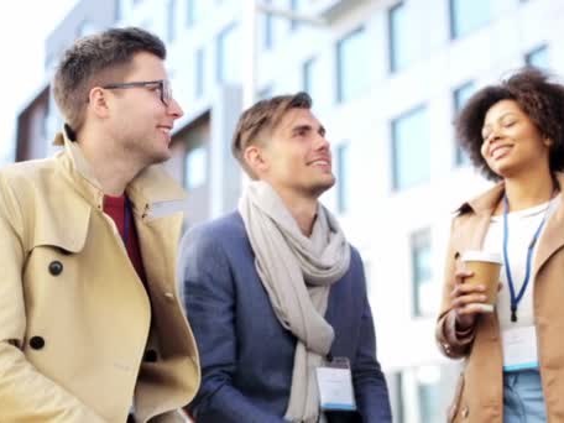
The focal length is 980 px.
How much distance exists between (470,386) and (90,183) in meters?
1.45

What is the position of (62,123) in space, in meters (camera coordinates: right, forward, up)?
(-0.65, 2.91, 0.26)

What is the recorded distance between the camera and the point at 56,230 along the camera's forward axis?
2.48 m

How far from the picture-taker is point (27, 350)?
2.35 metres

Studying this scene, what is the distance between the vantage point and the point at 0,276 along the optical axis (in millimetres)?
2316

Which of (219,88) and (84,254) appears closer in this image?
(84,254)

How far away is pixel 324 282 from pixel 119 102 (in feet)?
3.11

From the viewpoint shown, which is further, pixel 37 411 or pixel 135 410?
pixel 135 410

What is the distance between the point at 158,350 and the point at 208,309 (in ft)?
1.33

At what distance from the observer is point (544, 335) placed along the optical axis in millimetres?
3122

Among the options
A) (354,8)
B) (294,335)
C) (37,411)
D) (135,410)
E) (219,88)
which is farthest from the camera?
(219,88)

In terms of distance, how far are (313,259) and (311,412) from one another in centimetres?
52

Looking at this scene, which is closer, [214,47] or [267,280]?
[267,280]

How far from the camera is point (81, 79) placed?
2.93 metres

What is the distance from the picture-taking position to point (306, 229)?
3.53m

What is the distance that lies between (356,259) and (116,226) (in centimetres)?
122

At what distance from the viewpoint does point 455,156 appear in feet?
47.9

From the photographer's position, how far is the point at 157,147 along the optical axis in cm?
290

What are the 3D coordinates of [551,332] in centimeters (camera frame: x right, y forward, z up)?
(86, 311, -39)

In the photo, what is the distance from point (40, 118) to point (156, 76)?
30.0m

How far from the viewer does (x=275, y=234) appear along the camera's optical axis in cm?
333

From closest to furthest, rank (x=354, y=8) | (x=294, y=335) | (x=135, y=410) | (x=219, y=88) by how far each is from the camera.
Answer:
1. (x=135, y=410)
2. (x=294, y=335)
3. (x=354, y=8)
4. (x=219, y=88)

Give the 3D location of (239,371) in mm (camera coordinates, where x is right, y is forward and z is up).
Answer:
(-138, 3164, -518)
